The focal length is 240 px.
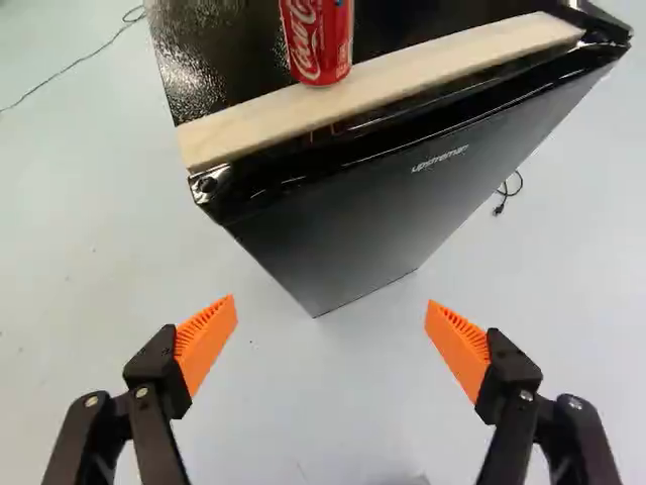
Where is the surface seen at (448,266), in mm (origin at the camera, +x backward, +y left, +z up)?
(-994, -477, -49)

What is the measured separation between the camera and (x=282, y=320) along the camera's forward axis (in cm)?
90.1

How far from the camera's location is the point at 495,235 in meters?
1.04

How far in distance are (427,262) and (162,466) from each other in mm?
1019

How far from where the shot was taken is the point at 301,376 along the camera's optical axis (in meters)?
0.83

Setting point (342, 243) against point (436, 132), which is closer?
point (436, 132)

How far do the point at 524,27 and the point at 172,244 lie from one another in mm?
1208

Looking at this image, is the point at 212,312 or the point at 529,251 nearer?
the point at 212,312

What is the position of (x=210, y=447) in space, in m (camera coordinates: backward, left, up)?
(-0.758, 0.388, -0.611)

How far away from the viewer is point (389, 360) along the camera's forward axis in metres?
0.85

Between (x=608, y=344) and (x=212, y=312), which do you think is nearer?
(x=212, y=312)

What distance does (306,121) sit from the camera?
0.684ft

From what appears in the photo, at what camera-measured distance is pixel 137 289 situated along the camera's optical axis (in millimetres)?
964

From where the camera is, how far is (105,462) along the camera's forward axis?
0.09 m

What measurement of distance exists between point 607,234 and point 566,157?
0.43m

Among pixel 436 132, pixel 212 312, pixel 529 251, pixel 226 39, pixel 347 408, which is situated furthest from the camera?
pixel 529 251

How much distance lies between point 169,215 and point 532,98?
1.27 meters

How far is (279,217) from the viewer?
0.785 ft

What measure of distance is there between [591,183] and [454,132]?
143.8 centimetres

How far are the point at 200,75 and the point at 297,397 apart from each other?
2.846ft

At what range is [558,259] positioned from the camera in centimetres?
99.3

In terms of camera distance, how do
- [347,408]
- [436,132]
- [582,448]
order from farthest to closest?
[347,408]
[436,132]
[582,448]

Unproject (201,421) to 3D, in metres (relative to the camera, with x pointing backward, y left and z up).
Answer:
(-0.785, 0.430, -0.548)
